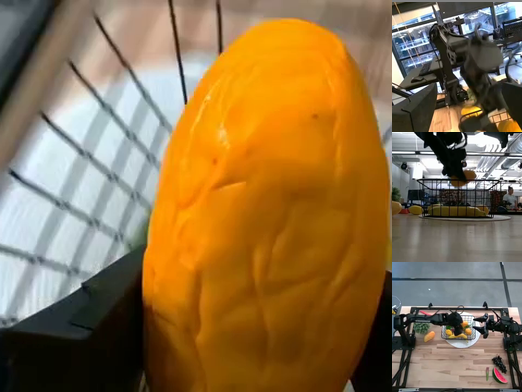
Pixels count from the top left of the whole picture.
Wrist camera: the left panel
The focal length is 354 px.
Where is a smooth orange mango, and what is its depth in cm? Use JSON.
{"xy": [268, 213], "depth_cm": 6.3}
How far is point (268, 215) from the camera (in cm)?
6.3
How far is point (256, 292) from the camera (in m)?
0.06
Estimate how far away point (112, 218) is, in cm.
26.0
